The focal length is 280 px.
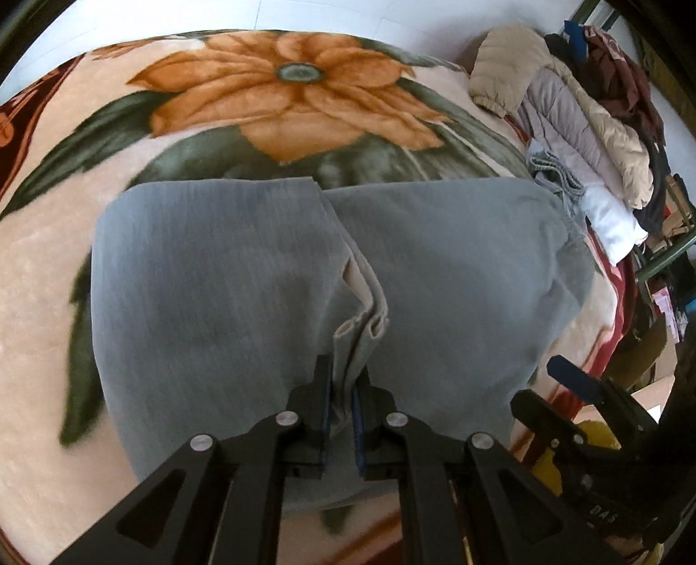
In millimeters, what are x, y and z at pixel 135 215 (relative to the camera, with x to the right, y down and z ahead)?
(-106, -35, 106)

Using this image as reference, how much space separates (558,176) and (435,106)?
25.1 cm

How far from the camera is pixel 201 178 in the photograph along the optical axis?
174mm

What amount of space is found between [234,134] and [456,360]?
0.260m

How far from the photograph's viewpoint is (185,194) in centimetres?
12.3

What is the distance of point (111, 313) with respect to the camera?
0.090 m

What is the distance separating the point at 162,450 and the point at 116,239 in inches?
4.00

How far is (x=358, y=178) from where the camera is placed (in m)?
0.215

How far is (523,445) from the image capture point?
17.7 centimetres

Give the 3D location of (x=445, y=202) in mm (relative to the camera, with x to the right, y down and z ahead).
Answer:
(81, -67, 213)

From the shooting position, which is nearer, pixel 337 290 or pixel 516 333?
pixel 337 290

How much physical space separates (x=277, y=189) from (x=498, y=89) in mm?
594

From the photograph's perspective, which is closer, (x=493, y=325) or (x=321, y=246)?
(x=321, y=246)

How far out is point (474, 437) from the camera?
0.063m

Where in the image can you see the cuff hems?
(361, 328)

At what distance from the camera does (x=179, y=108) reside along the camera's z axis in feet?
0.753

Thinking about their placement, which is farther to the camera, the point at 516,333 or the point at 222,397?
the point at 516,333

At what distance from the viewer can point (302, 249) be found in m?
0.145
